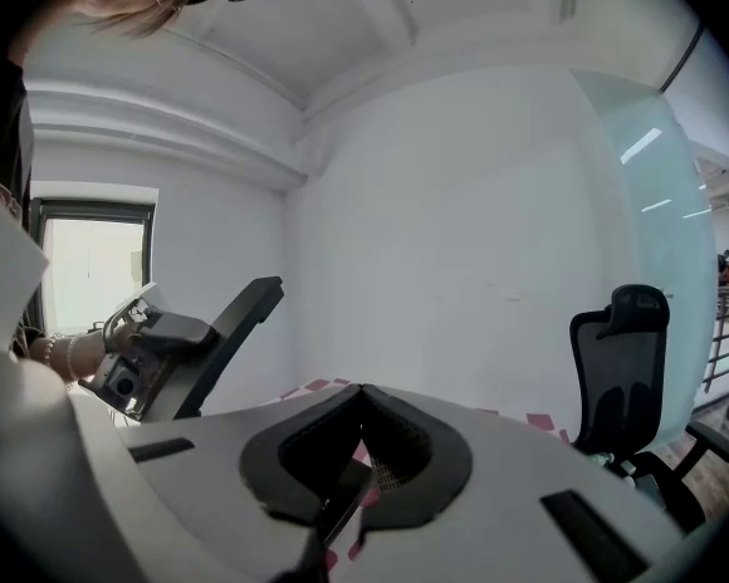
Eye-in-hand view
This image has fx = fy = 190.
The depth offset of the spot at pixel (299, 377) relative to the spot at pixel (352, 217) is 0.46 metres.
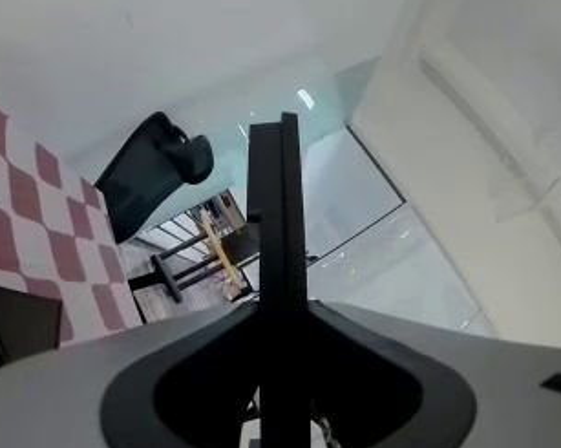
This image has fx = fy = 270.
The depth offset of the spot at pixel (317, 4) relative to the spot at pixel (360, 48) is -0.44 metres.
